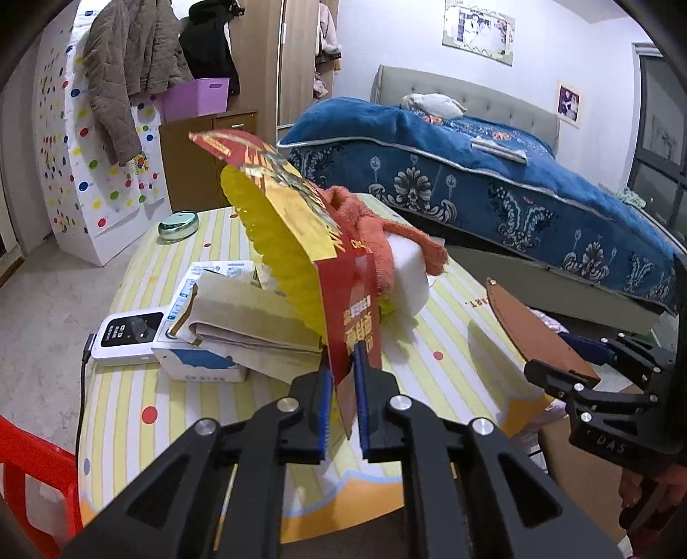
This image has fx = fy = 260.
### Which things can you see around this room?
There is a bed with blue bedding, a striped table with a packet, a box, a cloth and a white device on it, hanging jackets, a purple bin, wall pictures and a red chair.

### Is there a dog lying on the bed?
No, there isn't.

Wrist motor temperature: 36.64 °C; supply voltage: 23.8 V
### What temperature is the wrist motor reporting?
36.64 °C

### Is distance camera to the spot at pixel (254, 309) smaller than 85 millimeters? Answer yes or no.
no

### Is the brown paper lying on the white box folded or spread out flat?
Folded

